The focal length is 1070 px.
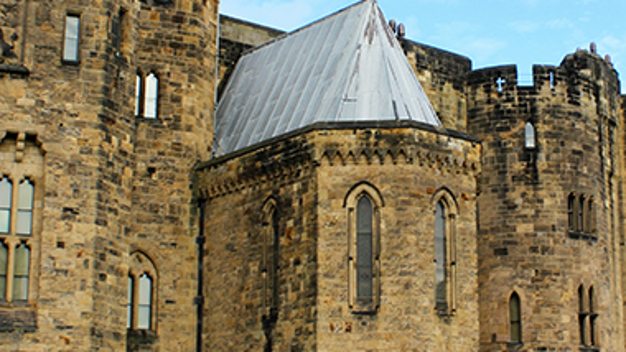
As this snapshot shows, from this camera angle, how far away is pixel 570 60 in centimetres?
3736

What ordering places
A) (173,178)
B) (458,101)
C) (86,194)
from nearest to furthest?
(86,194)
(173,178)
(458,101)

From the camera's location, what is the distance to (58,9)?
85.5 ft

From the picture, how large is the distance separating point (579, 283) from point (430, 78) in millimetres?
8473

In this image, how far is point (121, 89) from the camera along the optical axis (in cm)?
2672

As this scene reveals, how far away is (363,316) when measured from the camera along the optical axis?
2596 centimetres

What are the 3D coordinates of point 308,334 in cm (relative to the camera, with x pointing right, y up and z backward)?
(-10, -387, -2596)

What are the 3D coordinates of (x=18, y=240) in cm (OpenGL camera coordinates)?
(-682, -151, -2474)

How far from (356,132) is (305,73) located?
16.6 ft

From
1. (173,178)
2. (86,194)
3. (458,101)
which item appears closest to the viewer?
(86,194)

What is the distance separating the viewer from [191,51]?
3130cm

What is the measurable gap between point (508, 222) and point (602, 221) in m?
3.59

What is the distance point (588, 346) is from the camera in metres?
34.0

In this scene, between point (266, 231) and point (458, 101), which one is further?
point (458, 101)

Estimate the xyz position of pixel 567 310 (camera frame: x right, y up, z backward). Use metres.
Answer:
(8.06, -4.25, -33.89)

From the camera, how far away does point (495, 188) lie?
116 feet

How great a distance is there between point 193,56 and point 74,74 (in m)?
5.94

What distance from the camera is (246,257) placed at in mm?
28540

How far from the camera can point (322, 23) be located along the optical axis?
33306 millimetres

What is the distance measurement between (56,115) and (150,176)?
5176mm

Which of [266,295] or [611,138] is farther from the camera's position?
[611,138]

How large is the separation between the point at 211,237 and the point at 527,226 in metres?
10.9
